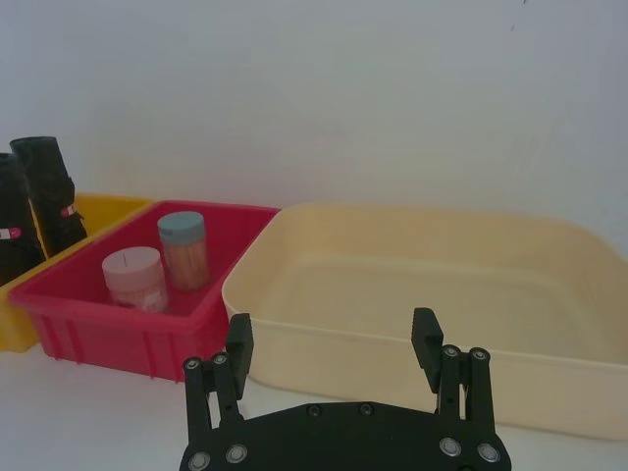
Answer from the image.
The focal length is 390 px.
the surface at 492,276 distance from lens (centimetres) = 47.3
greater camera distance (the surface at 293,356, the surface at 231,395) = surface at 293,356
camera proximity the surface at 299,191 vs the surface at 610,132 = surface at 610,132
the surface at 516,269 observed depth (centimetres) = 47.0
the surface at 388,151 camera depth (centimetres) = 49.1
